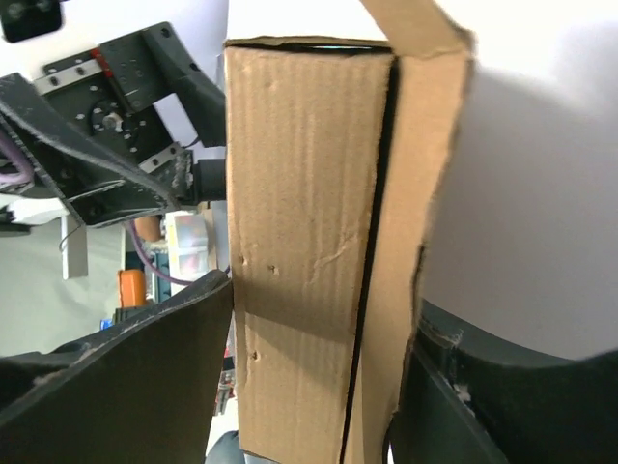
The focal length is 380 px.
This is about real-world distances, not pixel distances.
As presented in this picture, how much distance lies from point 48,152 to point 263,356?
0.208 meters

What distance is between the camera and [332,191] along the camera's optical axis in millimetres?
90

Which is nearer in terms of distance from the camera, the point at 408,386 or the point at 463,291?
the point at 408,386

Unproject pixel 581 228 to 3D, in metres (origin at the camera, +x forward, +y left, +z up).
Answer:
(0.113, -0.083, 0.001)

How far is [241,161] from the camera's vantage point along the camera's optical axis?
94mm

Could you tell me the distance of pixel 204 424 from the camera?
10.4cm

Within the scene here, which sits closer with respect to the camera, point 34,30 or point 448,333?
point 448,333

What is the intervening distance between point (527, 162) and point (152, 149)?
276 millimetres

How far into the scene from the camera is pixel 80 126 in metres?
0.269

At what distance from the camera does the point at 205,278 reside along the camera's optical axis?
127 mm

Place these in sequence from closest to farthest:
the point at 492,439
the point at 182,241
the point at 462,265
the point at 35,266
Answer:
the point at 492,439 < the point at 462,265 < the point at 182,241 < the point at 35,266

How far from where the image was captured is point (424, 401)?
0.078 meters

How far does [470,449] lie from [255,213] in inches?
2.70

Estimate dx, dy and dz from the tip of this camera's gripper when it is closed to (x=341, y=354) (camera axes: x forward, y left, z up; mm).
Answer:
(-39, -12, -16)

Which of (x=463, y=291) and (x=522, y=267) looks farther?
(x=463, y=291)

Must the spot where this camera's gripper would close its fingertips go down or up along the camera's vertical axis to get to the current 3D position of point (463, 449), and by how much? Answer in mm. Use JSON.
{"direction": "down", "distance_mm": 19}

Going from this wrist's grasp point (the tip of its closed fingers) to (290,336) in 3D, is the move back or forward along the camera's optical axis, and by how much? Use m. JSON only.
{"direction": "back", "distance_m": 0.036}

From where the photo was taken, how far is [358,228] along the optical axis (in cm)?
9.3

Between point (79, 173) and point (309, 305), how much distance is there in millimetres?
213

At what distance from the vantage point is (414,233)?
0.066 metres

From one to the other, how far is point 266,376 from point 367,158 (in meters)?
0.079

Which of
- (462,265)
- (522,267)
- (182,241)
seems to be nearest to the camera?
(522,267)

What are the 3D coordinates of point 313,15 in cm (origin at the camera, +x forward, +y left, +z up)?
(27.9, -0.5, 16.1)

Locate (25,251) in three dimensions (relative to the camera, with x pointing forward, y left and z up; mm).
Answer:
(2924, 2187, -145)

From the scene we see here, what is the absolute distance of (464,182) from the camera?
156 millimetres

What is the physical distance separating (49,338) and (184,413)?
3.194 metres

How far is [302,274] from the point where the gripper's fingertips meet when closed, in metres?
0.047
